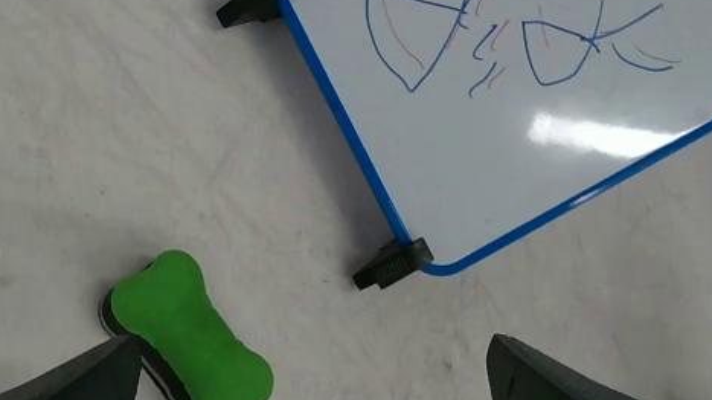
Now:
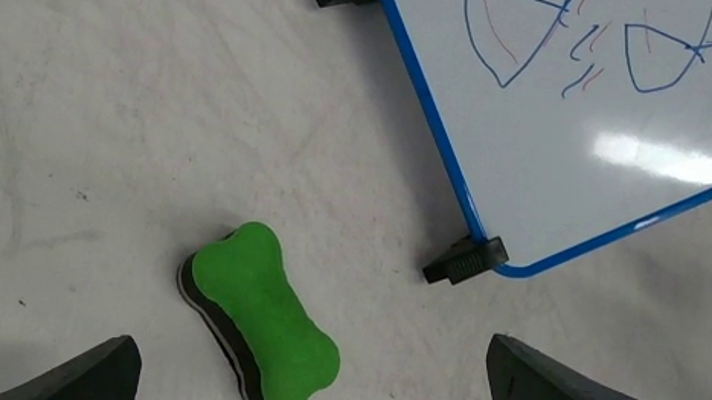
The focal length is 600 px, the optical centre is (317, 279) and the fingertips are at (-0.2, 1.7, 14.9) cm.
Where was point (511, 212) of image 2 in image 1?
[432, 213]
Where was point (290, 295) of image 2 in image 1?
[216, 319]
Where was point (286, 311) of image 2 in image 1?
[213, 335]
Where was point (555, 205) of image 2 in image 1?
[474, 201]
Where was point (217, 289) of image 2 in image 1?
[139, 321]
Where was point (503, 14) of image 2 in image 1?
[405, 20]
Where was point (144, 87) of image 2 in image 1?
[47, 126]
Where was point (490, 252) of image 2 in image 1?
[415, 254]
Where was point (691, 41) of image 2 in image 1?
[585, 33]
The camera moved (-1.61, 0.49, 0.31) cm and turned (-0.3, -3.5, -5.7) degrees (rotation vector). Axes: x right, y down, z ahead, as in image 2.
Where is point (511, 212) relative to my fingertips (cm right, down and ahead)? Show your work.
Same point in image 1: (432, 213)
Lens distortion: small
Without the rotation = (432, 213) rotated by (0.3, 3.5, 5.7) degrees = (477, 223)
Shift in x = 477 - 511 = -34 px
Pixels from centre = 477 - 317 = 160 px
Depth = (focal length * move right - pixels from centre * move ahead) / shift = (600 * (-1.61) - 160 * 0.31) / (-34) = (-966 - 49.6) / (-34) = -1015.6 / (-34) = 29.9 cm
Right of the camera = (x - centre x) * depth / focal length = (511 - 317) * 29.9 / 600 = 9.7 cm
Down from the camera = (y - centre y) * depth / focal length = (212 - 279) * 29.9 / 600 = -3.3 cm
From the fingertips = (right, down, depth) - fingertips = (9.7, -3.3, 29.9) - (-0.2, 1.7, 14.9) = (9.9, -5.0, 15.0) cm
Between the fingers? no
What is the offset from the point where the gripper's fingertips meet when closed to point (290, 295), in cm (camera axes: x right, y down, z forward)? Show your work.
Same point in image 1: (216, 319)
Lens distortion: small
Without the rotation = (216, 319) rotated by (0.3, 3.5, 5.7) degrees = (250, 307)
Shift in x = 250 - 290 = -40 px
Pixels from centre = 250 - 317 = -67 px
Depth = (focal length * move right - pixels from centre * move ahead) / shift = (600 * (-1.61) - (-67) * 0.31) / (-40) = (-966 - (-20.77)) / (-40) = -945.23 / (-40) = 23.6 cm
Right of the camera = (x - centre x) * depth / focal length = (290 - 317) * 23.6 / 600 = -1.1 cm
Down from the camera = (y - centre y) * depth / focal length = (295 - 279) * 23.6 / 600 = 0.6 cm
From the fingertips = (right, down, depth) - fingertips = (-1.1, 0.6, 23.6) - (-0.2, 1.7, 14.9) = (-0.9, -1.1, 8.7) cm
Between the fingers? no
